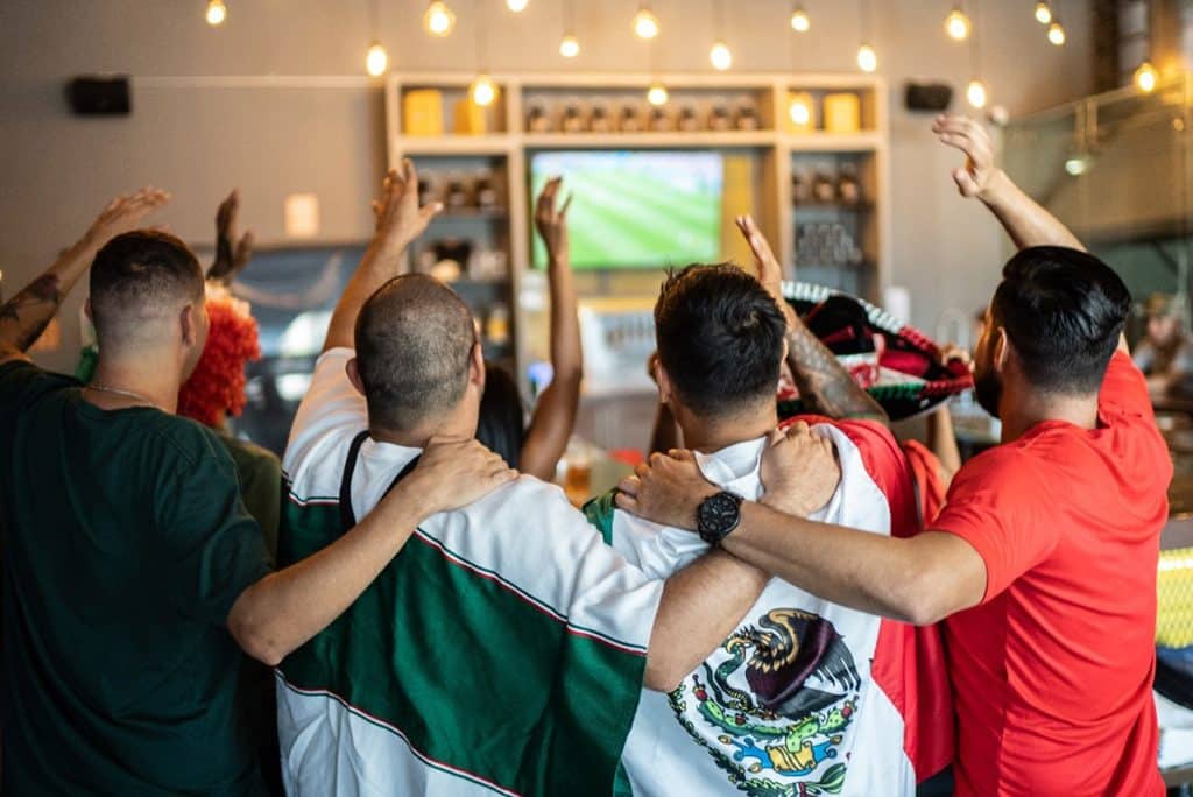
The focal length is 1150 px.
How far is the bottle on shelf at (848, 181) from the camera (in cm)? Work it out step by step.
Opposite edges: (849, 163), (850, 205)
Actual size ≈ 26.5 cm
Size in pixels = √((850 - 849)² + (205 - 163)²) = 42 px
Distance from the camera = focal length · actual size / size in pixels = 1150 · 26.5 / 42 = 725.6 cm
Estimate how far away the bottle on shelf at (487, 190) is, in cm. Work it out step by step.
Opposite edges: (487, 171), (487, 209)
Actual size ≈ 21.4 cm
Size in pixels = 209 - 171 = 38 px
Distance from the camera = focal length · actual size / size in pixels = 1150 · 21.4 / 38 = 647.6 cm
